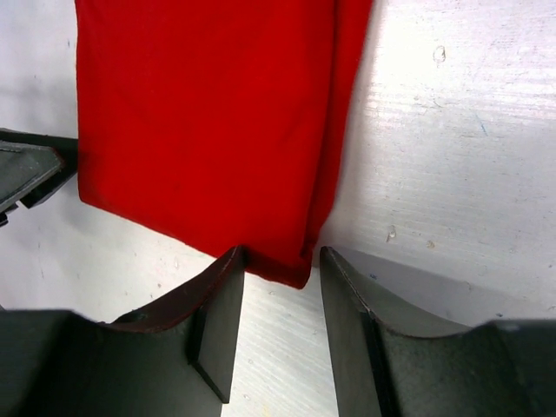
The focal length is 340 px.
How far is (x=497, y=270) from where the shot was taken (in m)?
0.114

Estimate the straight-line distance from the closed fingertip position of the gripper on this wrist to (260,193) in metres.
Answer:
0.030

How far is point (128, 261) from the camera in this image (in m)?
0.260

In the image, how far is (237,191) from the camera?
0.164m

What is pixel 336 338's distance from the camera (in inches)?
4.08

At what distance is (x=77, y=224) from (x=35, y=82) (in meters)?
0.142

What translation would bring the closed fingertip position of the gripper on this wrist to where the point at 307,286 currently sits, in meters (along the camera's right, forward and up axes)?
(0.012, 0.013, -0.016)

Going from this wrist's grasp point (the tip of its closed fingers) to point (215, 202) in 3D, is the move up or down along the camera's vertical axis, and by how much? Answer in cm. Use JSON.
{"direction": "up", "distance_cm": 2.4}

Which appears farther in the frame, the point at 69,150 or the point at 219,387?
the point at 69,150

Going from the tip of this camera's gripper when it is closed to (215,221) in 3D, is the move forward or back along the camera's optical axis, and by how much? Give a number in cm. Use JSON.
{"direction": "forward", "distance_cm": 2.6}

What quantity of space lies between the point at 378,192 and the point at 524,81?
5.8cm

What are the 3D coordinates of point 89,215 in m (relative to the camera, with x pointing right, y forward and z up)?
(-0.166, 0.288, -0.002)

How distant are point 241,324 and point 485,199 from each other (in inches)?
5.51

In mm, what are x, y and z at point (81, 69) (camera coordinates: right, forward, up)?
(-140, 232, 99)

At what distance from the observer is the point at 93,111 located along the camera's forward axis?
231 mm

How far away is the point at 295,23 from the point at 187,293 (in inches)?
4.30

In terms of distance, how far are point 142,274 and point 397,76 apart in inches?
8.50

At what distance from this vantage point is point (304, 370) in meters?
0.171

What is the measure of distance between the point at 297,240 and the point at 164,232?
97mm

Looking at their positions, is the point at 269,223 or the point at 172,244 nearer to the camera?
the point at 269,223

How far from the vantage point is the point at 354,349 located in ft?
0.256

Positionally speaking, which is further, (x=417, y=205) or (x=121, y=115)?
(x=121, y=115)

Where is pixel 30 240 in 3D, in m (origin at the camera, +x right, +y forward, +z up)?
(-0.293, 0.389, -0.030)

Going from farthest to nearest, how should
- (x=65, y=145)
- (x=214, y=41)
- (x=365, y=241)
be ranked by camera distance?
(x=65, y=145), (x=214, y=41), (x=365, y=241)

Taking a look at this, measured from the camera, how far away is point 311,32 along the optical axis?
0.428ft

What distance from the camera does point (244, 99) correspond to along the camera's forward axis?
0.152 meters

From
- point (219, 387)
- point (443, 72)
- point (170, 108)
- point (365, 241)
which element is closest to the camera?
point (219, 387)
